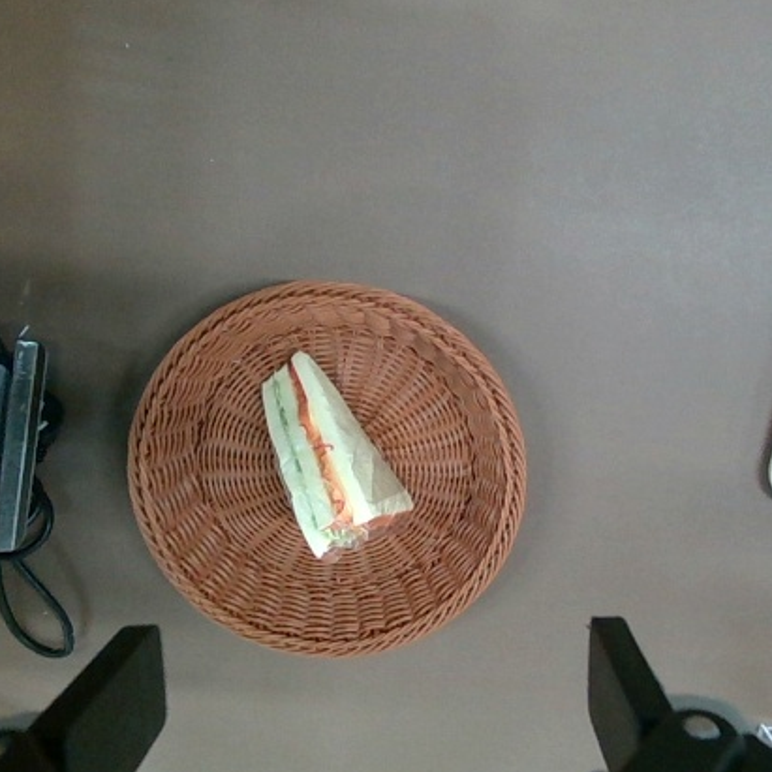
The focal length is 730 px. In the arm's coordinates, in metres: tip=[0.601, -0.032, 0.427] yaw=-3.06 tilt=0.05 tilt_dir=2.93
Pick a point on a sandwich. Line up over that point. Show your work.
Sandwich: pixel (348, 496)
Spot straight below the gripper: (431, 362)
Error right in the picture ~ -0.060 m
Error up in the picture ~ -0.083 m
Picture right, in the arm's axes = (cos(yaw), sin(yaw)) = (cos(-3.06), sin(-3.06)) = (-0.997, -0.082)
Picture up, in the arm's axes = (-sin(yaw), cos(yaw)) = (0.082, -0.997)
Move = error right * picture right + error up * picture up = -0.060 * (-0.997, -0.082) + (-0.083) * (0.082, -0.997) = (0.053, 0.088) m
Goal = tip + move = (0.601, -0.032) + (0.053, 0.088) = (0.654, 0.056) m
Length of the move = sqrt(0.053**2 + 0.088**2) = 0.103 m
Already lined up (within 0.02 m)? 0.103 >= 0.02, so no
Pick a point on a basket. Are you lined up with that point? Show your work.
Basket: pixel (427, 397)
Spot straight below the gripper: (431, 362)
Error right in the picture ~ -0.004 m
Error up in the picture ~ -0.028 m
Picture right, in the arm's axes = (cos(yaw), sin(yaw)) = (cos(-3.06), sin(-3.06)) = (-0.997, -0.082)
Picture up, in the arm's axes = (-sin(yaw), cos(yaw)) = (0.082, -0.997)
Move = error right * picture right + error up * picture up = -0.004 * (-0.997, -0.082) + (-0.028) * (0.082, -0.997) = (0.002, 0.028) m
Goal = tip + move = (0.601, -0.032) + (0.002, 0.028) = (0.603, -0.004) m
Length of the move = sqrt(0.002**2 + 0.028**2) = 0.028 m
Lined up (within 0.02 m)? 0.028 >= 0.02, so no
